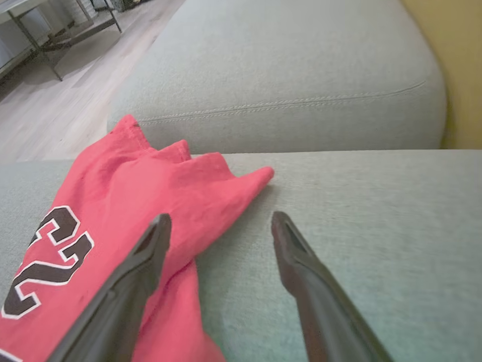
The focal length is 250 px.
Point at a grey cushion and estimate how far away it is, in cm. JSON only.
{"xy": [268, 75], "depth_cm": 35.9}
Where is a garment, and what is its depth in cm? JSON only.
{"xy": [132, 182], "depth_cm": 21.0}
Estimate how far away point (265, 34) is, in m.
0.410
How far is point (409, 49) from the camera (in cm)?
33.1
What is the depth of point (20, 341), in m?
0.159
